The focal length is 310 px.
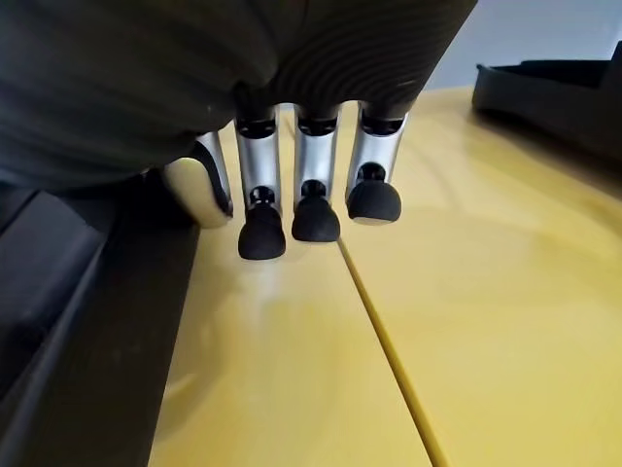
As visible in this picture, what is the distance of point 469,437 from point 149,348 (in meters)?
0.118

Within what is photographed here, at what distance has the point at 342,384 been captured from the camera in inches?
5.33

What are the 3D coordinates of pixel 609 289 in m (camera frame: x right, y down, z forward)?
(0.172, 0.023, 0.167)

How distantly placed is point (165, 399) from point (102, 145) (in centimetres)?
11.7

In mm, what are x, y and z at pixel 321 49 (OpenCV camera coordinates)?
(5, -42, 65)

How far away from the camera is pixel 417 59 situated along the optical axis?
6.9 cm

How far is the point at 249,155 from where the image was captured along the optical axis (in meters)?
0.124

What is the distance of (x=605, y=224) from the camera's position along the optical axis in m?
0.214

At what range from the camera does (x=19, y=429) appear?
5.4cm

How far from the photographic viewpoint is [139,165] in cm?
7.2

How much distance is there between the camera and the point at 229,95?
0.203ft

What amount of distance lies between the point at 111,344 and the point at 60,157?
40 mm

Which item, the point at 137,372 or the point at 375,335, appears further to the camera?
the point at 375,335

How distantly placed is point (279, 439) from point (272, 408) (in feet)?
0.041

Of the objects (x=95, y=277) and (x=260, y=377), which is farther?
(x=260, y=377)

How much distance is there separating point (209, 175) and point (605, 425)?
176 millimetres

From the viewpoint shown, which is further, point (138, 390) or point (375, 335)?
point (375, 335)

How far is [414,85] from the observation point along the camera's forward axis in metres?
0.079

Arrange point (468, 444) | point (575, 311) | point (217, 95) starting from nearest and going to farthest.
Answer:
point (217, 95)
point (468, 444)
point (575, 311)

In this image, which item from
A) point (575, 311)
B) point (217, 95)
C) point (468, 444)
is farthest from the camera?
point (575, 311)

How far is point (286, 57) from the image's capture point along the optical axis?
6.6cm

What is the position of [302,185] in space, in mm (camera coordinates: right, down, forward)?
(3, -28, 137)

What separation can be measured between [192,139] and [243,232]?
0.178 ft
